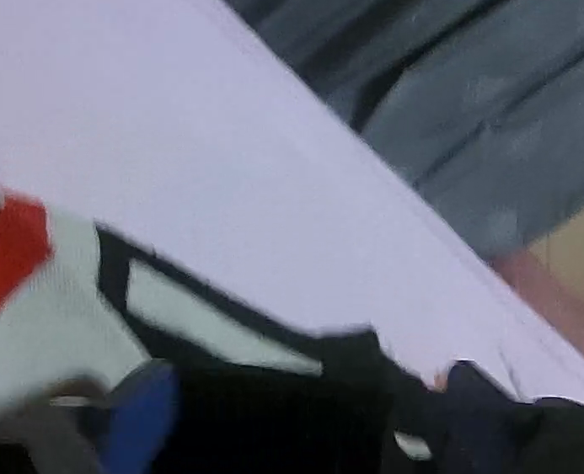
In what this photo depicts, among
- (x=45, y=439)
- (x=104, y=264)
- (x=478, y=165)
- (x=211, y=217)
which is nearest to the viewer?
(x=45, y=439)

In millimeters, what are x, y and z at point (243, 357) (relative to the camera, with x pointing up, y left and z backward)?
(-46, 19, -241)

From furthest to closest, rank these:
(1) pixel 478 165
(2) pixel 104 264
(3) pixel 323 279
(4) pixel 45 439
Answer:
(1) pixel 478 165 → (3) pixel 323 279 → (2) pixel 104 264 → (4) pixel 45 439

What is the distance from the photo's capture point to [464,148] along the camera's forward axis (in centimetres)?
161.5

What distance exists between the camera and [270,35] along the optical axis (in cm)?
149.6

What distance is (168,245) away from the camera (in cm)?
24.4

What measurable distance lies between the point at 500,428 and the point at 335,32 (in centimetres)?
149.9

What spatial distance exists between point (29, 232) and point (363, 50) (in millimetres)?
1422

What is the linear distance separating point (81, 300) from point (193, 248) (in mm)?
91

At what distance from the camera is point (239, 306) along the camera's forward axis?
26.0 cm

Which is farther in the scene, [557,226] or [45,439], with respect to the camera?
[557,226]

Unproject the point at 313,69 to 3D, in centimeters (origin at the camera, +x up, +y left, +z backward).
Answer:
(42.1, -5.4, -155.8)

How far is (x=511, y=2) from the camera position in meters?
1.373

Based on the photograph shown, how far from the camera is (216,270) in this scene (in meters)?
0.261

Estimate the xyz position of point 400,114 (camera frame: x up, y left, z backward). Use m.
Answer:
(0.302, -0.269, -1.537)

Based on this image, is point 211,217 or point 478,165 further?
point 478,165

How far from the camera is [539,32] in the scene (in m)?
1.421

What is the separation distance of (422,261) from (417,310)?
0.067m

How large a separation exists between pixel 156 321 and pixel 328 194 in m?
0.196

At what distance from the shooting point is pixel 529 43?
4.729 ft

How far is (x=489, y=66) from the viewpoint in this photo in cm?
148.2

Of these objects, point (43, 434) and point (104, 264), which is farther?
point (104, 264)

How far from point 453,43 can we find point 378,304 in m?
1.237
